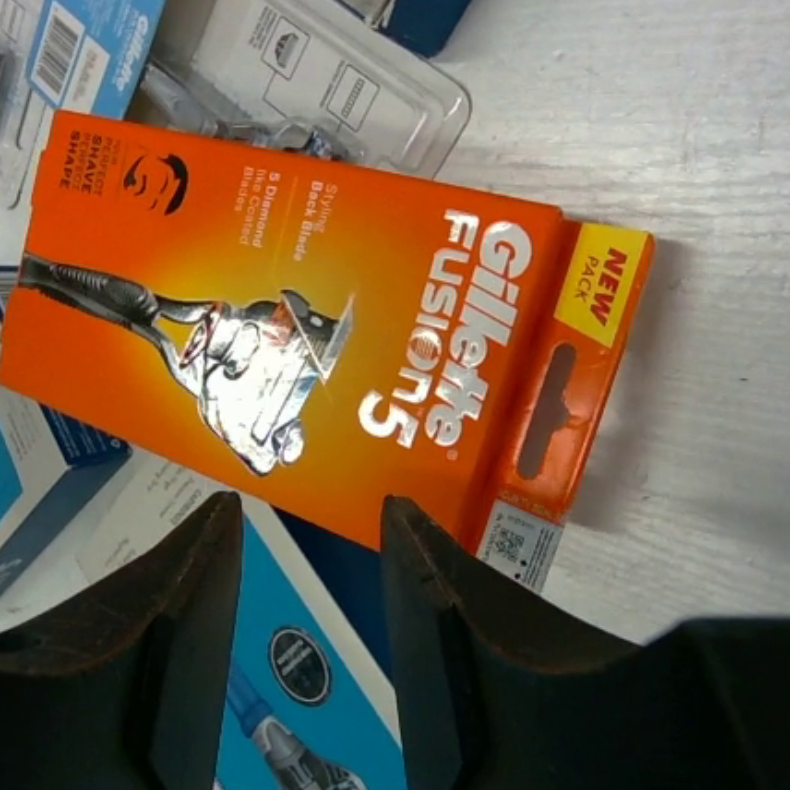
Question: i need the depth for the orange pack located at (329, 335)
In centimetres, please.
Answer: About 20.5 centimetres.

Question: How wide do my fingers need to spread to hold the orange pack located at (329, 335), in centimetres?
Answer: About 9.9 centimetres.

